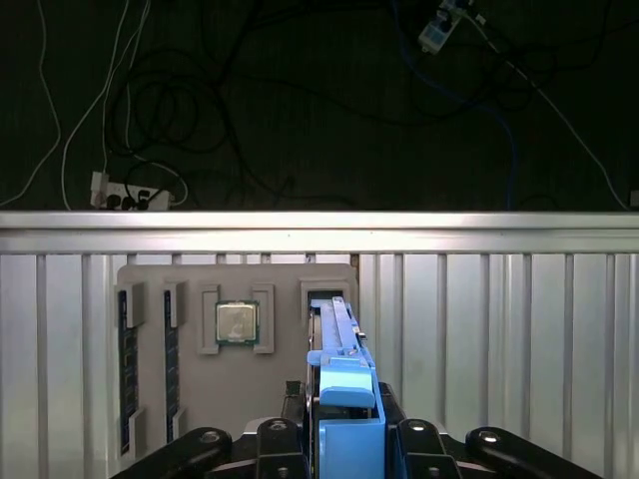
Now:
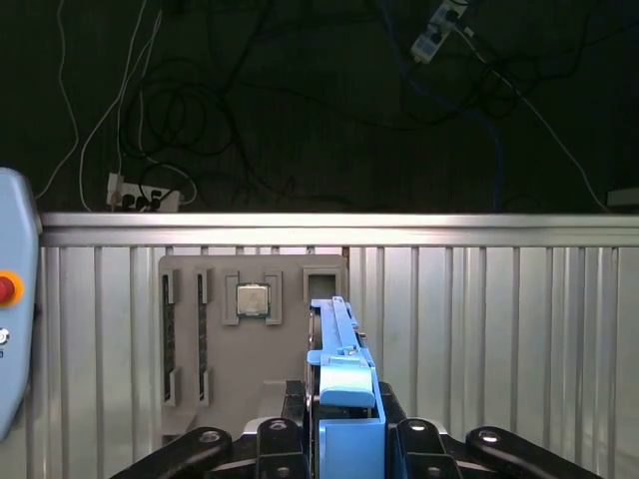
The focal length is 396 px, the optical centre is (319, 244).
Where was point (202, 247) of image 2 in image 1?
[173, 255]
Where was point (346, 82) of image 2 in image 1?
[349, 73]
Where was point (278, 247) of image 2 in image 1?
[269, 255]
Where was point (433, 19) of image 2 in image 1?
[443, 5]
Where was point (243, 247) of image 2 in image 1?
[225, 255]
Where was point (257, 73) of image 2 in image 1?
[252, 64]
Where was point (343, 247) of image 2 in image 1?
[352, 255]
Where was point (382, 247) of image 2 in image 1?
[400, 255]
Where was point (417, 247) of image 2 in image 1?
[445, 255]
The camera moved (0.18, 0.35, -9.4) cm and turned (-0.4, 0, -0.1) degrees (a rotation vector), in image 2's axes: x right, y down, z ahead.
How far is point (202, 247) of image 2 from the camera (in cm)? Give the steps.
Same point in image 1: (173, 255)
Lens distortion: small
With the camera's turn undone = (173, 255) rotated by (0.4, 0, 0.1) degrees = (173, 252)
Disparity in x = 173 - 202 = -29 px
Pixels from centre = 173 - 319 = -146 px
Depth = (focal length * move right - pixels from centre * move ahead) / disparity = (396 * 0.18 - (-146) * (-9.4)) / (-29) = (71.28 - 1372.4) / (-29) = -1301.12 / (-29) = 44.9 cm
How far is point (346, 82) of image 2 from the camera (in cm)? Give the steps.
Same point in image 1: (349, 73)
Lens distortion: small
With the camera's turn undone = (349, 73) rotated by (0.4, 0, 0.1) degrees = (349, 70)
Disparity in y = 70 - 82 = -12 px
Pixels from centre = 70 - 244 = -174 px
Depth = (focal length * move down - pixels from centre * move ahead) / disparity = (396 * 0.35 - (-174) * (-9.4)) / (-12) = (138.6 - 1635.6) / (-12) = -1497 / (-12) = 124.8 cm
